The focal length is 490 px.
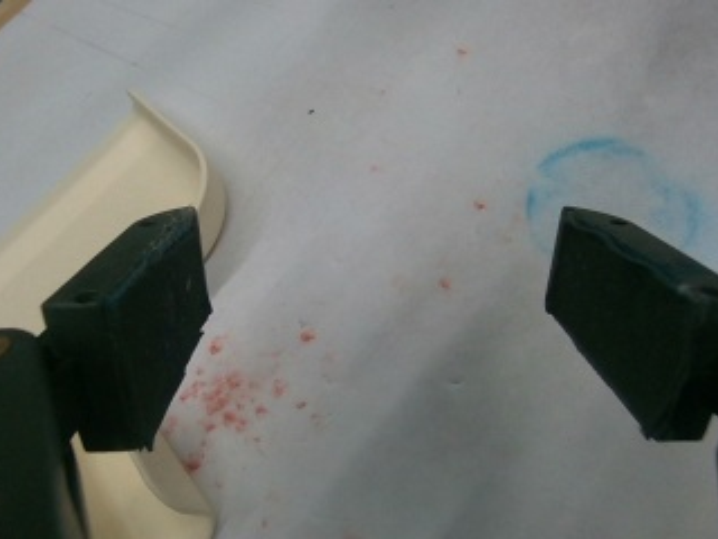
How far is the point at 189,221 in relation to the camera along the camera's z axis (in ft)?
0.34

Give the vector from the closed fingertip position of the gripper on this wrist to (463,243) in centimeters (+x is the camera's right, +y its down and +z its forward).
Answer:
(2.9, -0.4, 4.5)

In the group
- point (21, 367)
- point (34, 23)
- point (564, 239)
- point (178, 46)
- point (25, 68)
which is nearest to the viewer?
point (21, 367)

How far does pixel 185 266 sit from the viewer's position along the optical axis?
10.0 cm

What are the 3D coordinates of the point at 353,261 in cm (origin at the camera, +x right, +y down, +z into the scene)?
(-0.2, -0.3, 16.1)

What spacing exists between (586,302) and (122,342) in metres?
0.08

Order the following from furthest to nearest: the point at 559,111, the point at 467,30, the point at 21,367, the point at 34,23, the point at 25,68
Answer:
the point at 34,23, the point at 25,68, the point at 467,30, the point at 559,111, the point at 21,367

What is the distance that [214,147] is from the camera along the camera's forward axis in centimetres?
20.7

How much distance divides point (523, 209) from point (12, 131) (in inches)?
10.65

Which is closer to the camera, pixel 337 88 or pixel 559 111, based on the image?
pixel 559 111

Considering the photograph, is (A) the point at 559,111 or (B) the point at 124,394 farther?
(A) the point at 559,111

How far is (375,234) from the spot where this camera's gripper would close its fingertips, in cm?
5.6

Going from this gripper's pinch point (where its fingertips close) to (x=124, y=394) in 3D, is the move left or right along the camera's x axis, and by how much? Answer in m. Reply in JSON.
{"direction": "left", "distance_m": 0.041}

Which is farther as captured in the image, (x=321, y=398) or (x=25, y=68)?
(x=25, y=68)

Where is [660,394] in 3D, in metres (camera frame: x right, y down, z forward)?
(0.047, 0.019, 0.076)

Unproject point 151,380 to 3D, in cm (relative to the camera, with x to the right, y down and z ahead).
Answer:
(-3.6, 1.9, 8.4)

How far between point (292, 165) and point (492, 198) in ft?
0.26

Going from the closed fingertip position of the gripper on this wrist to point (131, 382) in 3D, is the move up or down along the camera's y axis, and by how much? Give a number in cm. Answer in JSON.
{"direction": "down", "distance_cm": 2.3}

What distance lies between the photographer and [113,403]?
0.253 ft

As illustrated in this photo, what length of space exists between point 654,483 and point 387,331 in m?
0.07

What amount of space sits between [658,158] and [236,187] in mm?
146

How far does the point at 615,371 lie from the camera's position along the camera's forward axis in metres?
0.09

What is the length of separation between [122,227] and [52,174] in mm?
69

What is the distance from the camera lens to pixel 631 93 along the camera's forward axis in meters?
0.16

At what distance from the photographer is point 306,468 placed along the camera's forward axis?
13.5cm

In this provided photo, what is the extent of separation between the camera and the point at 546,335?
5.24 inches

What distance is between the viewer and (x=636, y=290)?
0.263 ft
